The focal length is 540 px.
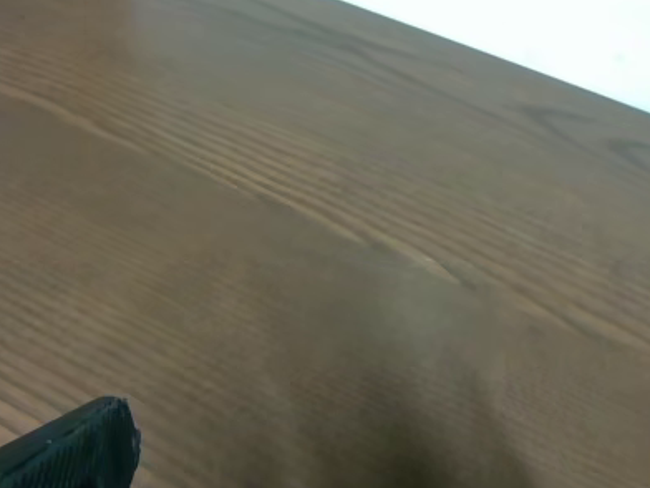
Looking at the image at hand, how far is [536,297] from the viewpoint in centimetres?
31.6

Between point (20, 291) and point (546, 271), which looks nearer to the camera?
point (20, 291)

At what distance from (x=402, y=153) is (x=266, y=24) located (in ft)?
0.73

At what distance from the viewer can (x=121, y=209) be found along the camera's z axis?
32.9cm

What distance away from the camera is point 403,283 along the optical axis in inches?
12.32

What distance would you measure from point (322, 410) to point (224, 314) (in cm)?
7.2

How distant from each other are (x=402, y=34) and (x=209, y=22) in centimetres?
19.5

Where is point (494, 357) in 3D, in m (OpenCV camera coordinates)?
(0.092, 0.061, 0.281)

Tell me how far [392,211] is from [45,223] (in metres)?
0.20

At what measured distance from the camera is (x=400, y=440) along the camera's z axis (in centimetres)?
24.4

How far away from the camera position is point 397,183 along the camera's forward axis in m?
0.38

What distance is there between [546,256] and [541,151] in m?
0.13

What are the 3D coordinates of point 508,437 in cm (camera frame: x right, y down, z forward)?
(8.8, 9.3, 24.9)

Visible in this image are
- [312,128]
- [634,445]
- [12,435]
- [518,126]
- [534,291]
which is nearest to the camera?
[12,435]

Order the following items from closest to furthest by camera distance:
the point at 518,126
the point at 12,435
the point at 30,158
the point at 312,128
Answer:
the point at 12,435
the point at 30,158
the point at 312,128
the point at 518,126

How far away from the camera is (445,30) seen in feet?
1.89

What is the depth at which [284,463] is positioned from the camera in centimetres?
23.2

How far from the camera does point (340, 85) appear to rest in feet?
1.53

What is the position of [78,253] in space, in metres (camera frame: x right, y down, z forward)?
(-0.127, 0.005, 0.301)

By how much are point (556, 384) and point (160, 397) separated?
0.20 metres

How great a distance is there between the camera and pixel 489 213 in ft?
1.21

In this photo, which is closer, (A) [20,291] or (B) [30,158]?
(A) [20,291]
